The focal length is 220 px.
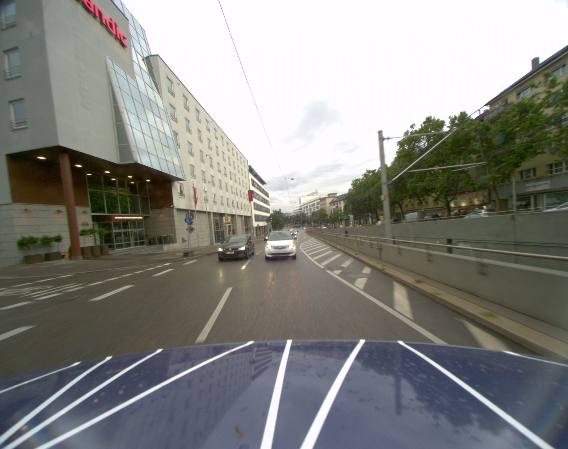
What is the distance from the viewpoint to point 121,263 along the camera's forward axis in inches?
483

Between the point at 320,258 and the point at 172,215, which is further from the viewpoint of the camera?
the point at 172,215

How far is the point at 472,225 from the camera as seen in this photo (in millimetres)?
13873

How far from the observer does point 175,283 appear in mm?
7430

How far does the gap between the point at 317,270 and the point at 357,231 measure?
37875 millimetres

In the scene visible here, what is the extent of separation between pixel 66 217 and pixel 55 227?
982 millimetres

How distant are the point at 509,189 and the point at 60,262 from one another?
5136 centimetres

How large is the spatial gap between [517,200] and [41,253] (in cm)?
5364

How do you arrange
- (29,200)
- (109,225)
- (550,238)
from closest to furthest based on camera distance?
(550,238) → (29,200) → (109,225)

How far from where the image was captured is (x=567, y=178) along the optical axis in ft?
76.5

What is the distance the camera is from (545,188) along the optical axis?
26.6 metres

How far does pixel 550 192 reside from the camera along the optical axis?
25839 mm

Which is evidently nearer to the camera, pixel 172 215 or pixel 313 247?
pixel 313 247

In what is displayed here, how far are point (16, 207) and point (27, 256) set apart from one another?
2.96m

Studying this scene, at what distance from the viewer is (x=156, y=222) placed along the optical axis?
74.7ft

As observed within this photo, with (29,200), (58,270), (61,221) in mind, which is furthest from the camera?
(61,221)

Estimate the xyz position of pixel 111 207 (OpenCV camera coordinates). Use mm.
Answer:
(-41866, -4051, 53989)

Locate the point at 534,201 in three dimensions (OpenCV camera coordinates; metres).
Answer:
(37.06, -3.31, 30.94)

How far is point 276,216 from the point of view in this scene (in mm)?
66561

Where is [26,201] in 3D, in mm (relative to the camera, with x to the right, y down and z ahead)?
(-15683, -1371, 13663)

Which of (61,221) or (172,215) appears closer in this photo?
(61,221)

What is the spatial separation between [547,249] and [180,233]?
27.8 m

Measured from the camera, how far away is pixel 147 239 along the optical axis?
21983 millimetres
